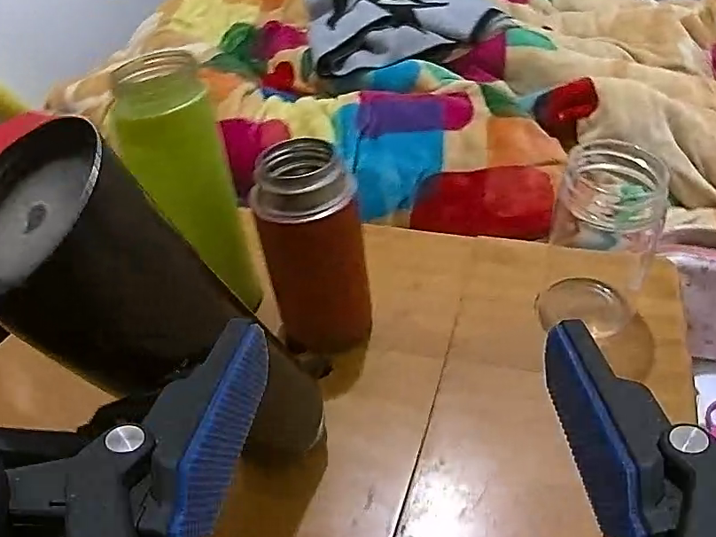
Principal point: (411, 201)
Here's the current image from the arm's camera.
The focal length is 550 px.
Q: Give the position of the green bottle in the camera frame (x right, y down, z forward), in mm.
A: (-127, -12, 292)
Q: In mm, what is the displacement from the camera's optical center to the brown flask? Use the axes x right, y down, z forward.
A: (-45, 32, 296)
